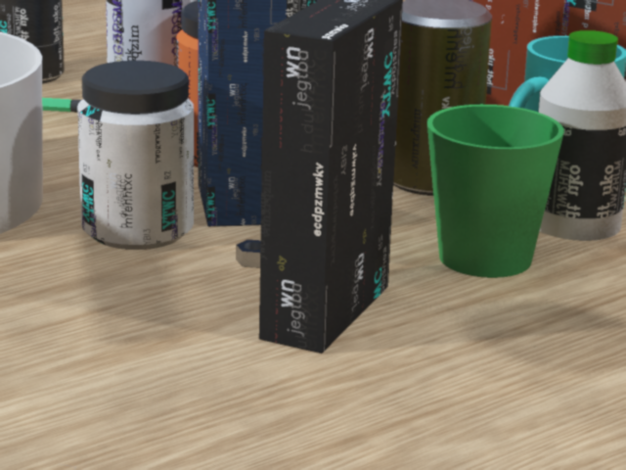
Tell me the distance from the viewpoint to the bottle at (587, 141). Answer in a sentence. The estimated depth of the bottle at (587, 141) from the camera is 101.4 cm.
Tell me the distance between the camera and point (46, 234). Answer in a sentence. The camera sees point (46, 234) at a depth of 102.4 cm.
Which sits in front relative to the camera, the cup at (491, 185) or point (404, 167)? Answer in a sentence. For the cup at (491, 185) versus point (404, 167), closer to the camera is the cup at (491, 185).
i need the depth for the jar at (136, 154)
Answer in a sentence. The jar at (136, 154) has a depth from the camera of 97.6 cm.
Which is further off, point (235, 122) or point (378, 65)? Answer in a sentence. Comparing point (235, 122) with point (378, 65), the object at greater depth is point (235, 122).
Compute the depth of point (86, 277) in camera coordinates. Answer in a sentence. By my estimate, point (86, 277) is 96.6 cm from the camera.
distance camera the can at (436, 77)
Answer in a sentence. Seen from the camera, the can at (436, 77) lies at a depth of 106.8 cm.
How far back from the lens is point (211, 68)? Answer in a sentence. The z-distance from the camera to point (211, 68) is 100.2 cm.
